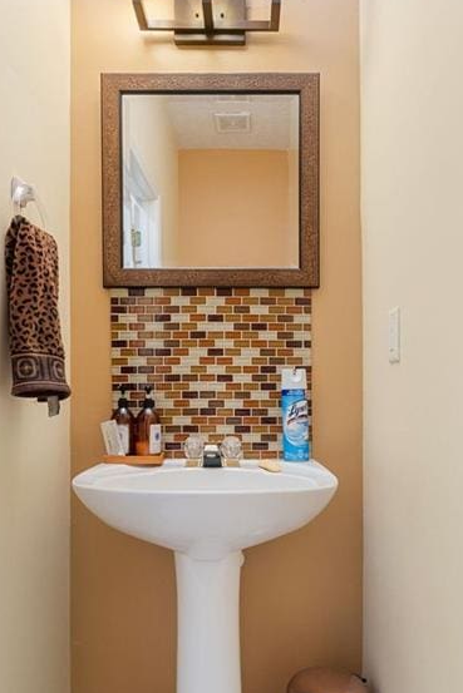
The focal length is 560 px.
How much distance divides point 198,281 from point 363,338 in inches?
18.9

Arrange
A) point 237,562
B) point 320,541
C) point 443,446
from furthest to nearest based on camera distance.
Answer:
1. point 320,541
2. point 237,562
3. point 443,446

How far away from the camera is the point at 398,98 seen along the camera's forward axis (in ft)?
4.05

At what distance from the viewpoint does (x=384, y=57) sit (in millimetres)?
1354

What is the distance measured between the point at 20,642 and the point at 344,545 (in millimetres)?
851

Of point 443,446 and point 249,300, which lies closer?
point 443,446

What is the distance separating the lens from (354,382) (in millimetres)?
1557

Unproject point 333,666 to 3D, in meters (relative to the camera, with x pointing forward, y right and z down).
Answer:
(1.51, 0.28, 0.88)

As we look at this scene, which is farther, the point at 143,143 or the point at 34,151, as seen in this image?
the point at 143,143

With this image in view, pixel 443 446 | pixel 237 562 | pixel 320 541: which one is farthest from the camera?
pixel 320 541

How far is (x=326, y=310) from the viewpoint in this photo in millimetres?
1570

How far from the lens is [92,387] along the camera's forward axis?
5.08ft

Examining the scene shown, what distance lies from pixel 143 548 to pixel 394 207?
109 cm

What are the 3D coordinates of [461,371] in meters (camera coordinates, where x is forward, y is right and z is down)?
(0.87, 0.35, 0.04)

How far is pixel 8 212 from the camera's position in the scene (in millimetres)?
1145

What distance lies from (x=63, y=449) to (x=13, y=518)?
0.35 metres

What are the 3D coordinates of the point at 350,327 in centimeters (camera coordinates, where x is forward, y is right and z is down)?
(157, 33, -5)

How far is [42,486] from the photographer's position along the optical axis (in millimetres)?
1319

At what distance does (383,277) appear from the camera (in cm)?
136

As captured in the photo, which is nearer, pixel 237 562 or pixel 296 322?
pixel 237 562

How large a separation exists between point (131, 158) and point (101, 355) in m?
0.57

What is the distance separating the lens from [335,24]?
1.61 meters

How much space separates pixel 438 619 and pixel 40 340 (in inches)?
35.2
